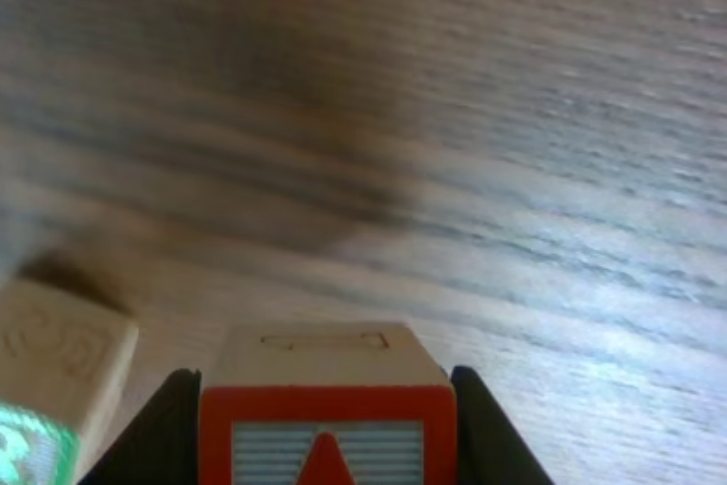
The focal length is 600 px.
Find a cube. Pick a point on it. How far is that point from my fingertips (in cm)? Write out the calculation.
Where the fingertips would meet: pixel (287, 406), depth ≈ 9.5 cm
Cube: pixel (328, 410), depth ≈ 6.9 cm
Forward = object depth - fingertip depth = 6.9 - 9.5 = -2.6 cm
Right of the fingertips ≈ 0.5 cm
Down from the fingertips ≈ -0.9 cm
Distance = √(forward² + right² + down²) = √((-2.6)² + 0.5² + (-0.9)²) = 2.8 cm
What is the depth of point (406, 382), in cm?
7.1
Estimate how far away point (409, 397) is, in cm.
7.0
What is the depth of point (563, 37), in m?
0.093
